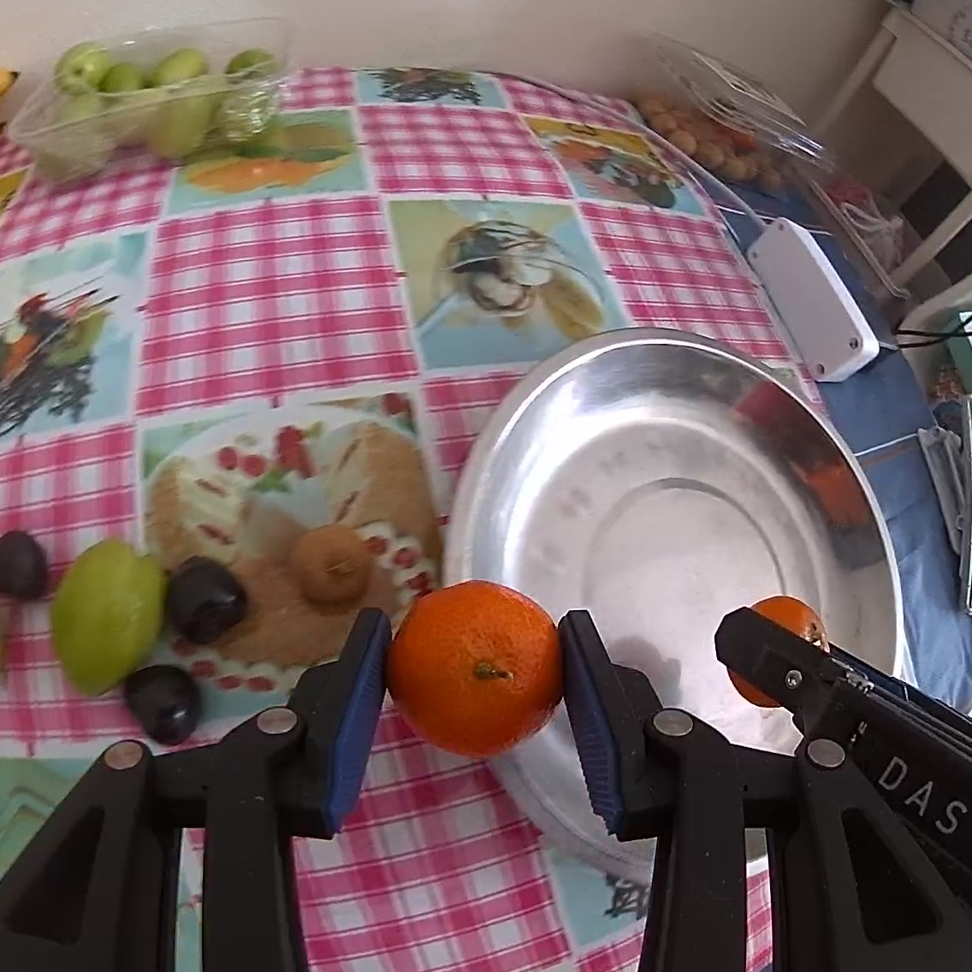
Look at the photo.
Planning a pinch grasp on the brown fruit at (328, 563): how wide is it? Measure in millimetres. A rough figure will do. About 27 mm, judging by the image.
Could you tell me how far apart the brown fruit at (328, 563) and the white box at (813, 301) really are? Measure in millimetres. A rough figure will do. approx 326 mm
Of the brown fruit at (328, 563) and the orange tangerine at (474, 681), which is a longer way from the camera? The brown fruit is more distant.
